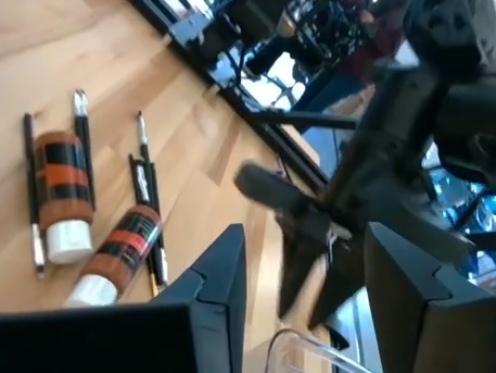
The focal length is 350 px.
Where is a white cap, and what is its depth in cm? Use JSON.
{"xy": [68, 239], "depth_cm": 23.7}
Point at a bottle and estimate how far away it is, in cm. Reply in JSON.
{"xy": [110, 270], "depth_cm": 24.5}
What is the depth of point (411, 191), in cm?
23.1
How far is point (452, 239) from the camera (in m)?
0.201
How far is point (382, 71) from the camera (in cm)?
26.5
